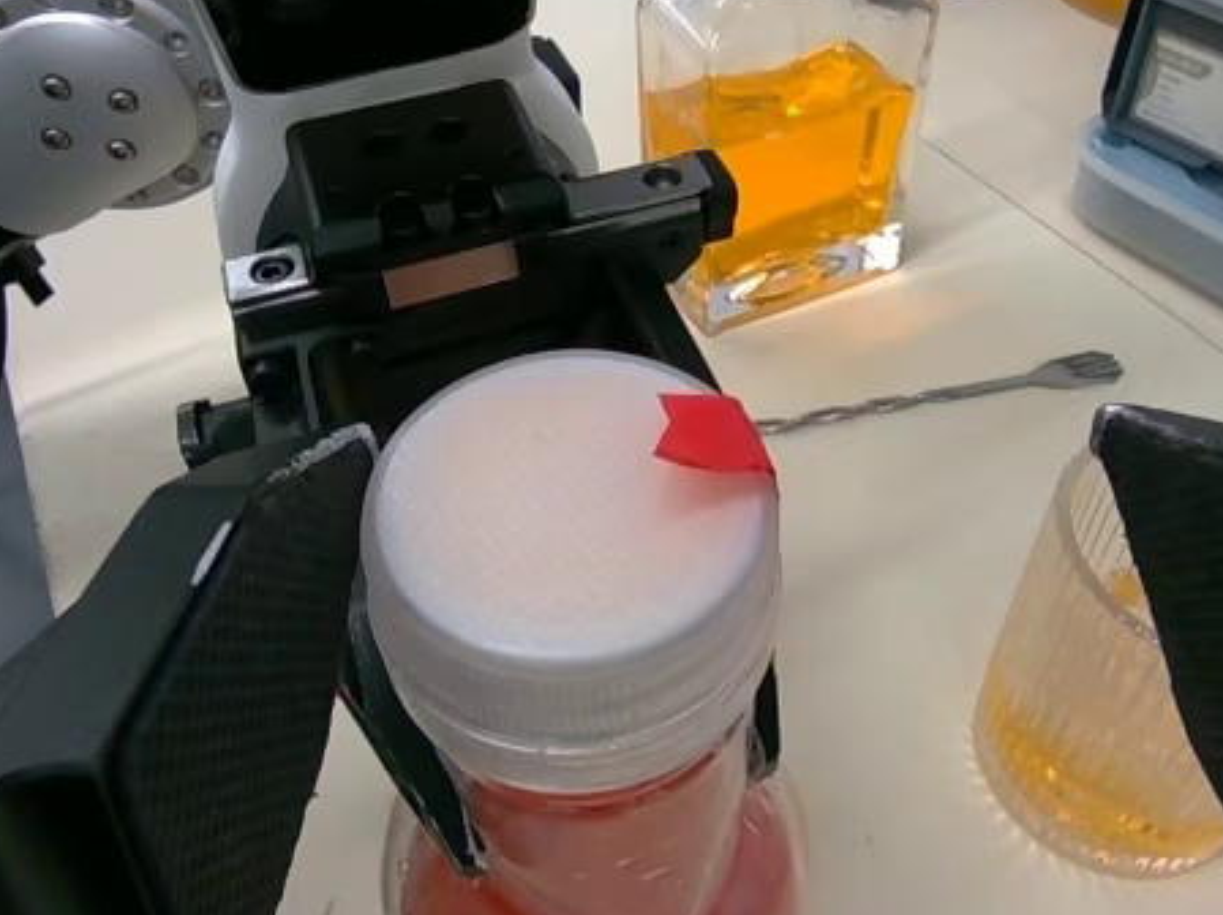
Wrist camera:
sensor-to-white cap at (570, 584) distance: 9.0 cm
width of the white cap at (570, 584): 3.6 cm
